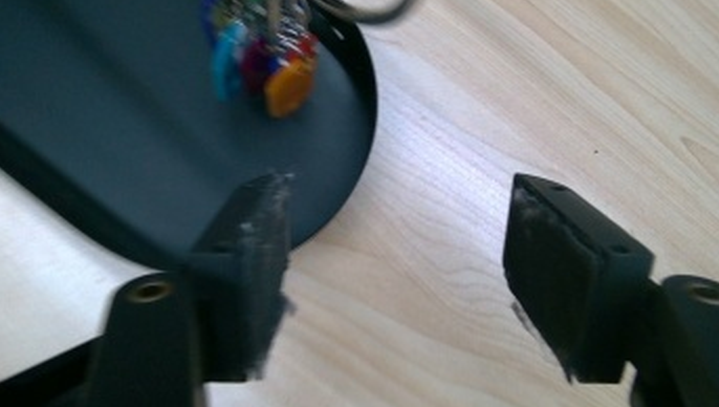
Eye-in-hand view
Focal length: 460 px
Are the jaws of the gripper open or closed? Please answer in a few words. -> The jaws are open.
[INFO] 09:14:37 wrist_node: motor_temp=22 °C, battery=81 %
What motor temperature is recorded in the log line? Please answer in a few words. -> 22 °C
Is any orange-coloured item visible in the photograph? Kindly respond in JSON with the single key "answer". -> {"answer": "yes"}
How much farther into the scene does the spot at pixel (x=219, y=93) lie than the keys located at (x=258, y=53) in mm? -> It's 40 mm farther away.
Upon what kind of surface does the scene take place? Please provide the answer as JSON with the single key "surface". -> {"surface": "light wood-grain surface"}
